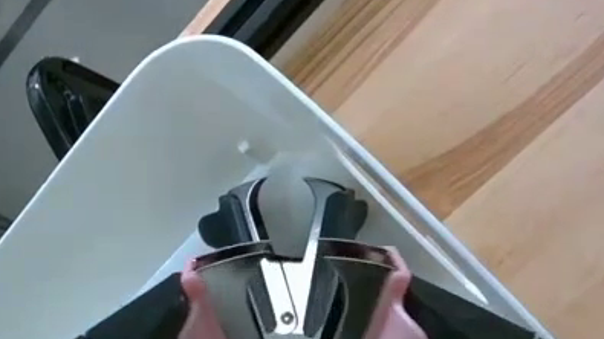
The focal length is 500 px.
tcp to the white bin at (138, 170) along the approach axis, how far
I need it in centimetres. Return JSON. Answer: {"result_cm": 5.1}
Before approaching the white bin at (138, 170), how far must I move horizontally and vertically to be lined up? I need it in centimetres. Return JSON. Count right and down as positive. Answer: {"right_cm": -4.4, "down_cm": -1.8}
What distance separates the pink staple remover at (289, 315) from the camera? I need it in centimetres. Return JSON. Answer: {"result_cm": 9.4}
